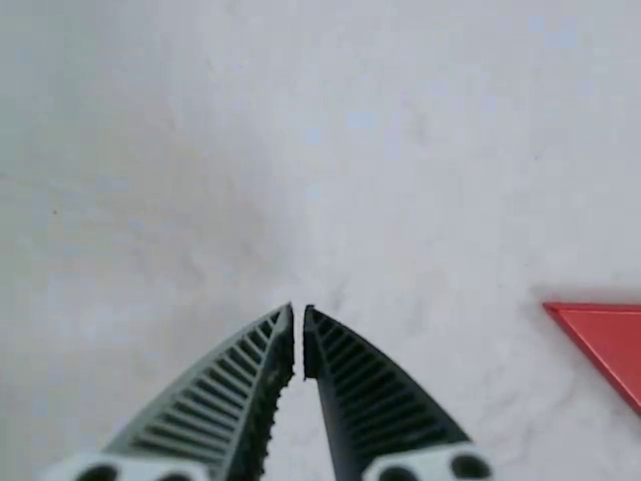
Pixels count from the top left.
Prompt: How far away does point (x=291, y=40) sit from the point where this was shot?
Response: ~14.0cm.

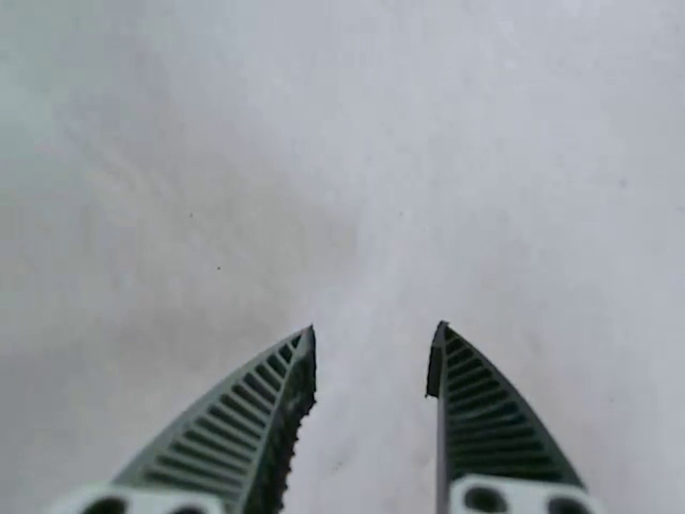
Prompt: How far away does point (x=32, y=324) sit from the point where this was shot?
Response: ~14.2cm.

